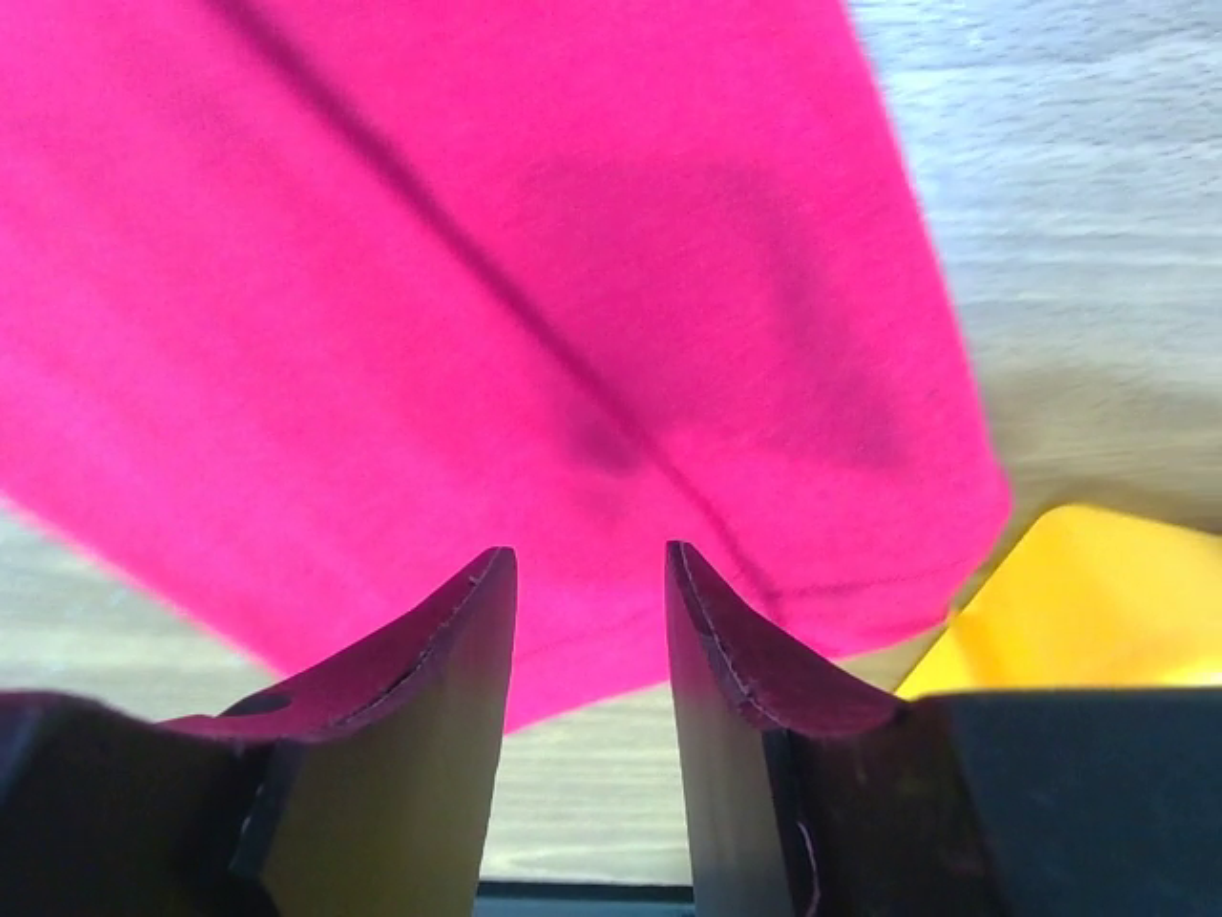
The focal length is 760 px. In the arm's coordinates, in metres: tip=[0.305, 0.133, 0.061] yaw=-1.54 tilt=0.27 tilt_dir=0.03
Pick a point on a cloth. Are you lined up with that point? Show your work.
Cloth: at (476, 287)
Spot straight below the gripper: (592, 458)
Error right in the image ~ -0.022 m
Error up in the image ~ 0.044 m
Image right, in the arm's axes = (cos(yaw), sin(yaw)) = (cos(-1.54), sin(-1.54)) = (0.031, -1.000)
Image up, in the arm's axes = (-sin(yaw), cos(yaw)) = (1.000, 0.031)
Move = error right * image right + error up * image up = -0.022 * (0.031, -1.000) + 0.044 * (1.000, 0.031) = (0.043, 0.023) m
New position = tip + move = (0.305, 0.133) + (0.043, 0.023) = (0.348, 0.156) m
Length of the move = sqrt(0.043**2 + 0.023**2) = 0.049 m
Lined up (within 0.02 m)? 0.049 >= 0.02, so no
